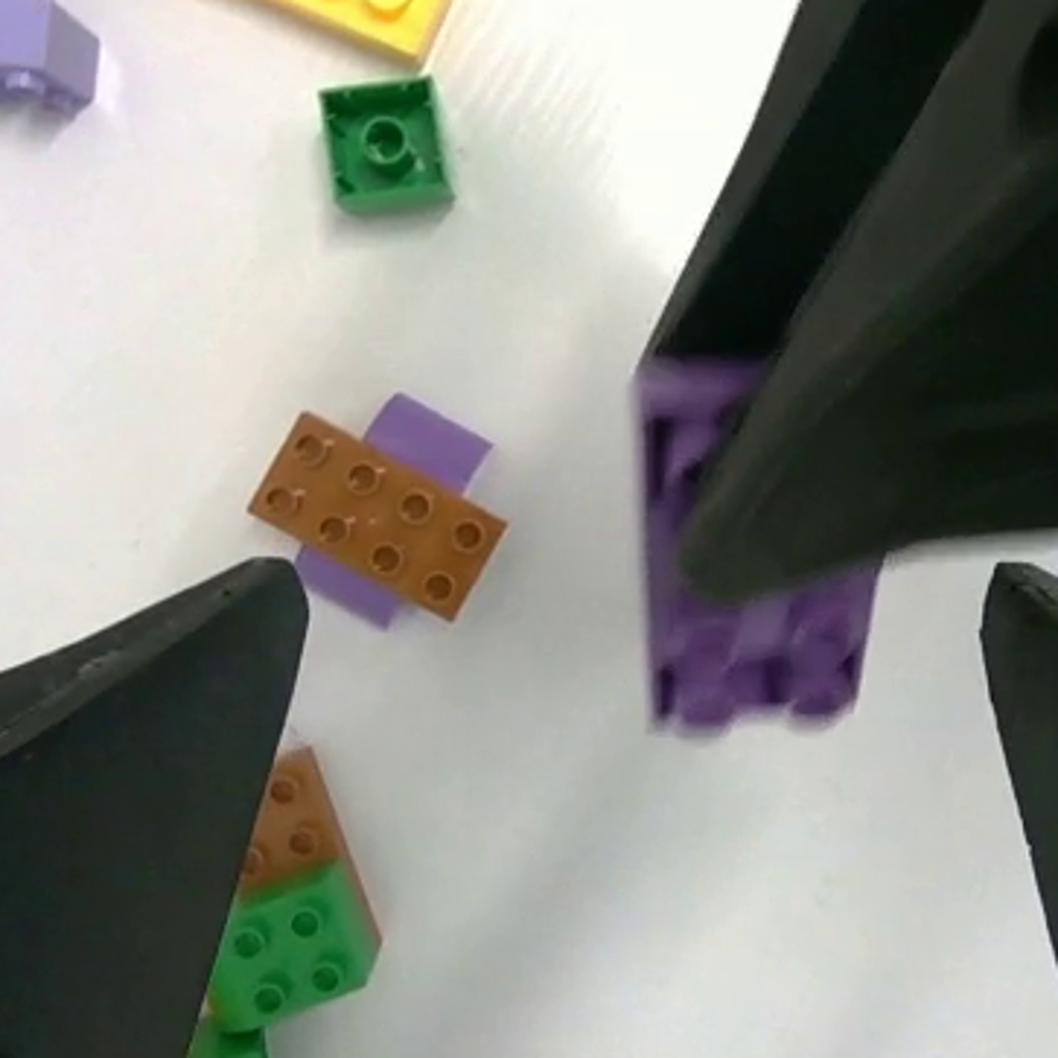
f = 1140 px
The green square plastic brick at (386, 141) measures 1.3 inches across.
The brown plastic brick at (333, 491) measures 1.2 inches across.
The true length of the brown plastic brick at (333, 491), not its pixel size, is 2.5 inches.
